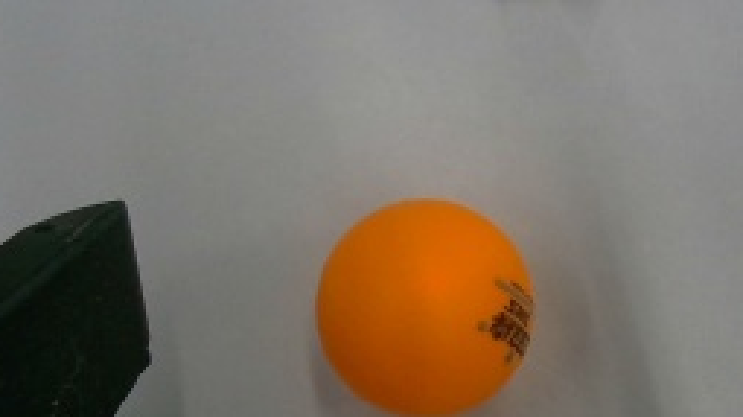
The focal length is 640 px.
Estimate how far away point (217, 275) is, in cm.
14.3
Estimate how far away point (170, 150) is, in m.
0.151
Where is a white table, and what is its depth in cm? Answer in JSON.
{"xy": [231, 59], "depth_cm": 15.7}
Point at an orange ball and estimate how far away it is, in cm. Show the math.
Location: (423, 307)
Edge pixels: (348, 231), (502, 386)
Span in the image = √((502 - 348)² + (386 - 231)²) = 218 px
Physical span ≈ 3.7 cm
Distance from the camera = focal length · physical span / span in the image = 640 · 3.7 / 218 = 10.9 cm
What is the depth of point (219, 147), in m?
0.151
